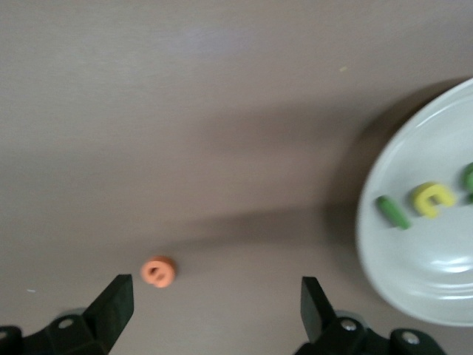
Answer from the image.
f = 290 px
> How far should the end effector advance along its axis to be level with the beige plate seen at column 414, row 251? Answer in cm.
6.6 cm
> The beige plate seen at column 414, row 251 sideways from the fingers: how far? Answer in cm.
15.6 cm right
